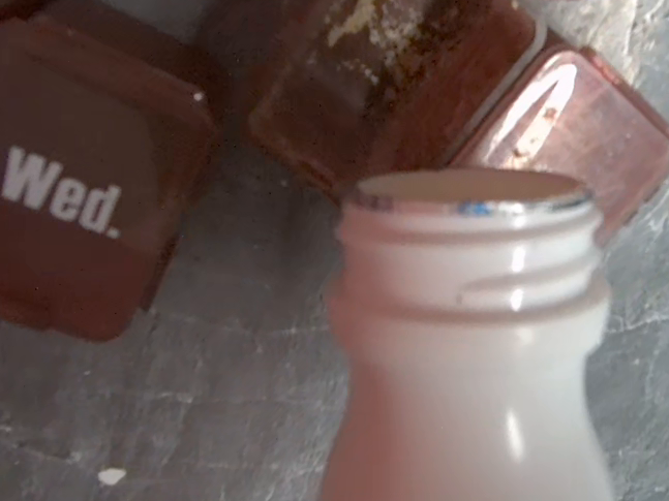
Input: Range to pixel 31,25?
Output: 9 centimetres.
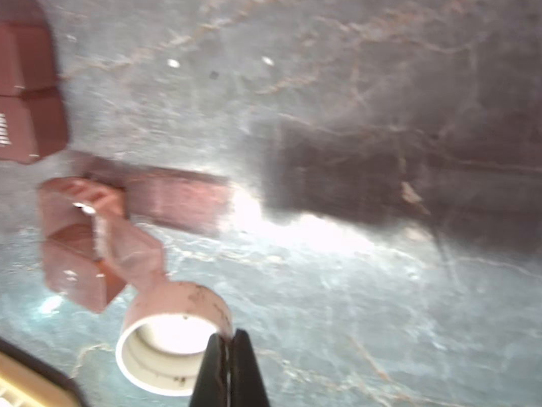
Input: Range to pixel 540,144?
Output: 10 centimetres.
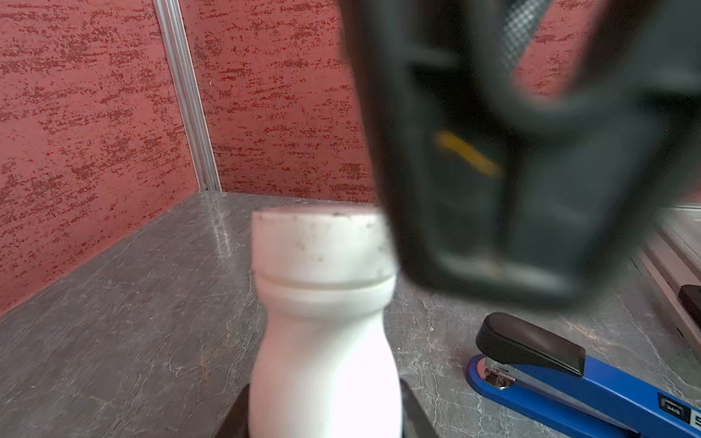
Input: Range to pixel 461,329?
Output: 35 centimetres.
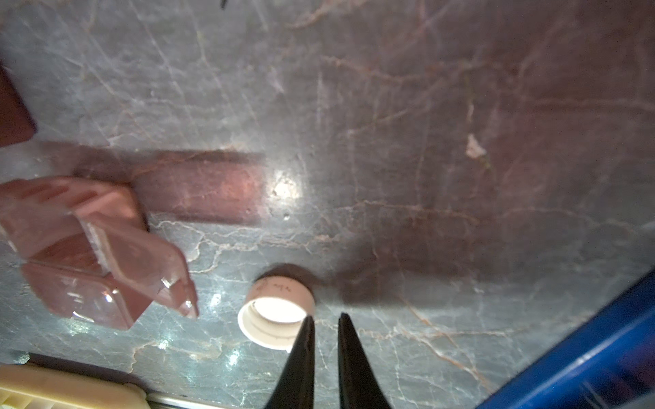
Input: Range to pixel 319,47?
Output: 6 centimetres.
